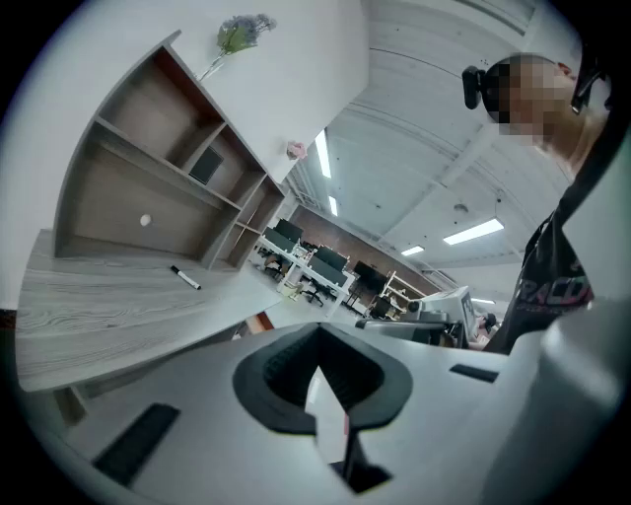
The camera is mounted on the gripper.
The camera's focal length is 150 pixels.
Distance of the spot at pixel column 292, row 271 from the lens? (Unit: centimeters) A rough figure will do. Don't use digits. Two hundred sixty-three centimetres.
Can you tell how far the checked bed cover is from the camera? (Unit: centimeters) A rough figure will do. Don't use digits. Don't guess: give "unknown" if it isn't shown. unknown
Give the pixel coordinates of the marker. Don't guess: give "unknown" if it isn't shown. column 184, row 278
